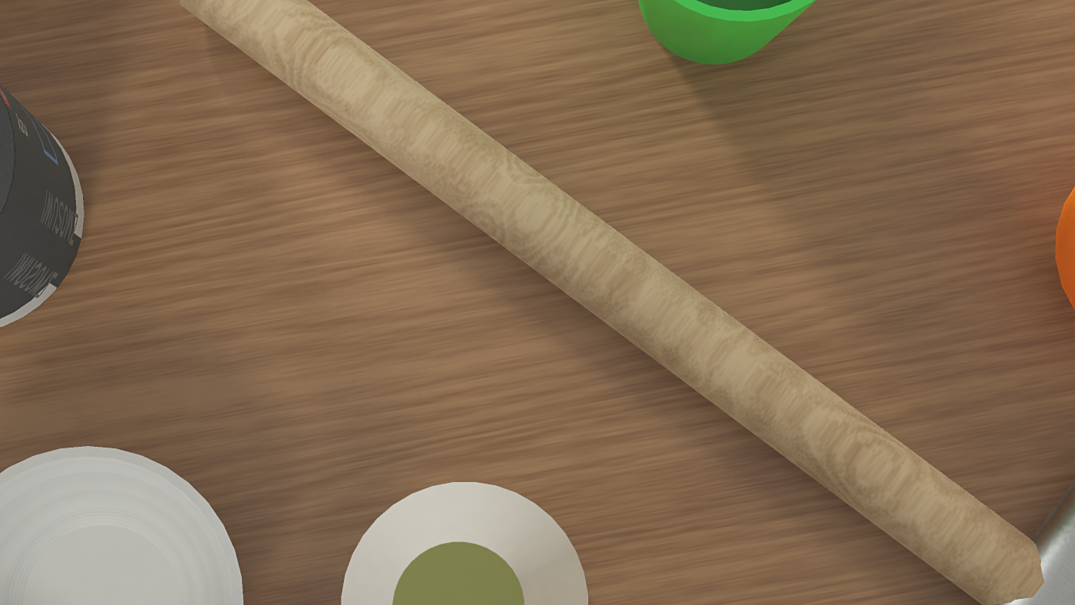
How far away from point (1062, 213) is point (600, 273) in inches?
5.56

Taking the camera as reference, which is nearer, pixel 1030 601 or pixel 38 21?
pixel 1030 601

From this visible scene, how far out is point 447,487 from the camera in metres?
0.592

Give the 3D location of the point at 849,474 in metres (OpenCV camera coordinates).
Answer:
(0.094, 0.052, 0.708)

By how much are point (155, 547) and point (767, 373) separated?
0.195m

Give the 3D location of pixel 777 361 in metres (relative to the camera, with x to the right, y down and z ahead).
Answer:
(0.073, 0.018, 0.714)

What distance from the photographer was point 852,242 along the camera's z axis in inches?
29.15

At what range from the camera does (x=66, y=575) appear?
0.722m

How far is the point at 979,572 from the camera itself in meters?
0.705

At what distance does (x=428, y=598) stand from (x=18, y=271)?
209mm

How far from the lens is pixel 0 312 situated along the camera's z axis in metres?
0.708

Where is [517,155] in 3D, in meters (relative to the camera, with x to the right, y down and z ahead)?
(-0.006, -0.046, 0.743)

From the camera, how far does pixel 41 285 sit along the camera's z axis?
0.714m

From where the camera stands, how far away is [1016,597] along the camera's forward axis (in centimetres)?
70.4

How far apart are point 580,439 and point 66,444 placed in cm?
16.0

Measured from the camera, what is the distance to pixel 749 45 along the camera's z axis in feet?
2.321

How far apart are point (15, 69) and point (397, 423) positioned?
0.165m

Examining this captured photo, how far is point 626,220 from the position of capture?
0.741 m

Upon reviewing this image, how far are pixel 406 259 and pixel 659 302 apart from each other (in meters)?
0.083
